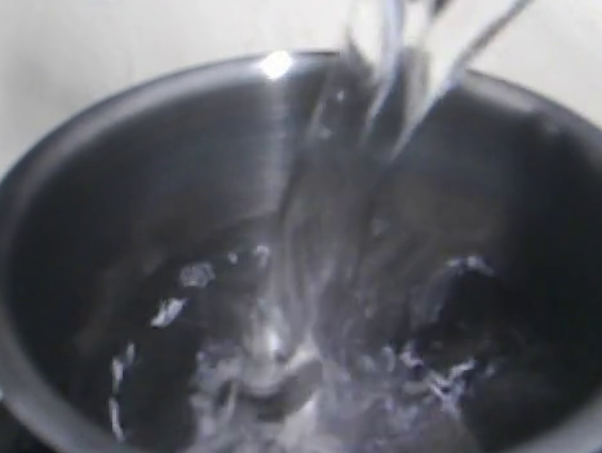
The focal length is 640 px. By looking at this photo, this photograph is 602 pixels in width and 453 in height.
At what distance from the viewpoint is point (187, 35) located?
0.919 feet

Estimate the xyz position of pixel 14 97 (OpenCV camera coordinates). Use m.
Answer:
(-0.107, -0.048, 0.238)

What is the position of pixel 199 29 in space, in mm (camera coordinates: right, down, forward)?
(-46, -89, 285)

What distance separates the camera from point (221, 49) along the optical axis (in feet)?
0.89

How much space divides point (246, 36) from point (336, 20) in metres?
0.04

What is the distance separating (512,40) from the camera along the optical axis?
28.4cm

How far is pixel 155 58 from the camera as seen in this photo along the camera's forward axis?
10.37 inches

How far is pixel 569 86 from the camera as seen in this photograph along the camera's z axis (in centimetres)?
25.4

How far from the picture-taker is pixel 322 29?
0.944 ft

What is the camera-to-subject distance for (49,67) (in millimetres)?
255

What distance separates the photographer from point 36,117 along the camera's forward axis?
228mm

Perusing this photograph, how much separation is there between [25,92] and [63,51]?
0.03 m

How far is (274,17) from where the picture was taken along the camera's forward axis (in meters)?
0.30

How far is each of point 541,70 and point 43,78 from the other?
201mm

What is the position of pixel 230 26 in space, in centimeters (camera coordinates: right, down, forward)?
(-3.2, -9.1, 28.8)
